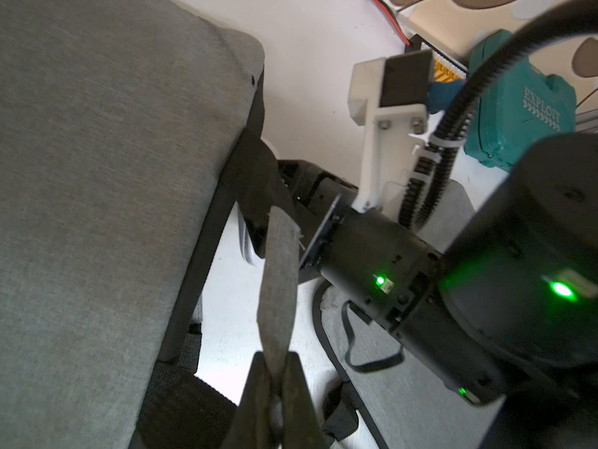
The picture puts the spot at pixel 338,52 at a depth of 344 millimetres.
The distance from the camera to the spot at pixel 194,263 minus the distance to the spot at pixel 490,199 comes out to 92 millimetres.
The distance between the lens and the laptop bag seen at 54,194 is 163 millimetres.
When the spot at pixel 311,110 and the spot at pixel 230,378 are compared by camera distance, the farther is the spot at pixel 311,110.
The z-distance from the camera to the spot at pixel 465,360 is 132 millimetres.
